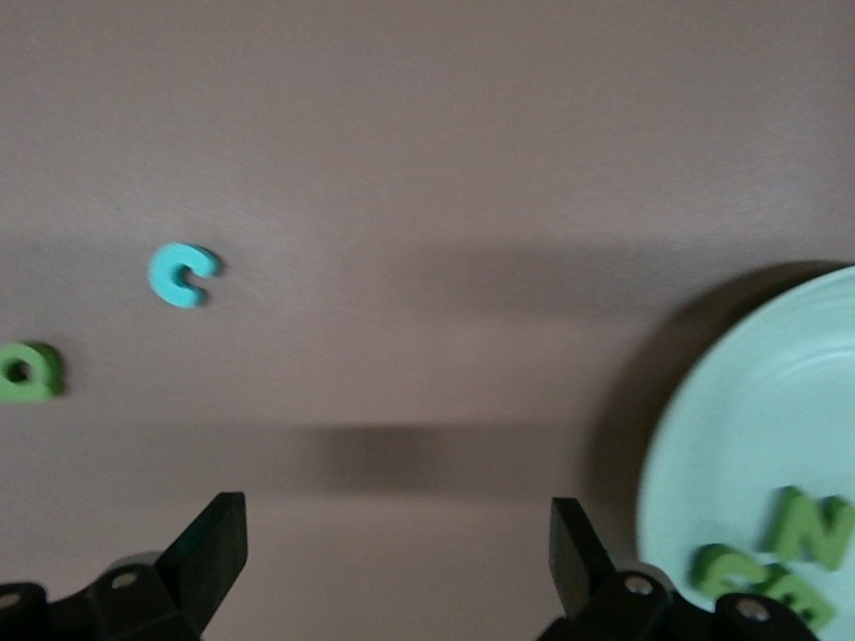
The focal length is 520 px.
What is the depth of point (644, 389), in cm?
22.2
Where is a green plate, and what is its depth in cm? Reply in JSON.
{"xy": [758, 423], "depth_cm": 21.8}
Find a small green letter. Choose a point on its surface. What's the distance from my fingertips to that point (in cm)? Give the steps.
Where the fingertips would meet: pixel (399, 521), depth ≈ 16.4 cm
Small green letter: pixel (31, 366), depth ≈ 21.4 cm
Ahead = object depth - fingertip depth = 21.4 - 16.4 = 5.0 cm
Right of the fingertips ≈ -15.7 cm
Down from the fingertips ≈ -4.5 cm
Total distance = √(ahead² + right² + down²) = √(5.0² + (-15.7)² + (-4.5)²) = 17.1 cm
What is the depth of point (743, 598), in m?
0.098
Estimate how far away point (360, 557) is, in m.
0.229
